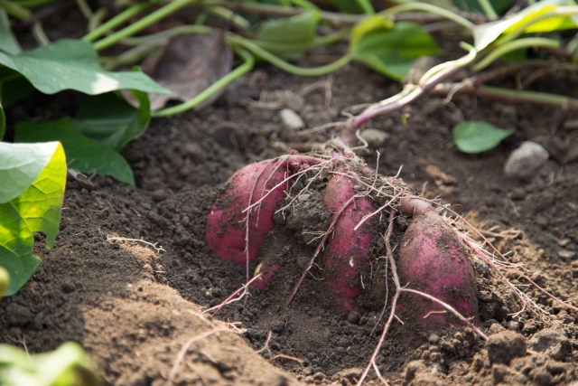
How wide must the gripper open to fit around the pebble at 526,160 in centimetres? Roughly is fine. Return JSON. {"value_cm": 3}
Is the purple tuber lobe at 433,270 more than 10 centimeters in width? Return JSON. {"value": false}
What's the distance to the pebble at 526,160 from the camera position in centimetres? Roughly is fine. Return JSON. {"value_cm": 85}
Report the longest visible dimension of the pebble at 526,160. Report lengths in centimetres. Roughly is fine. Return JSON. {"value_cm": 5}
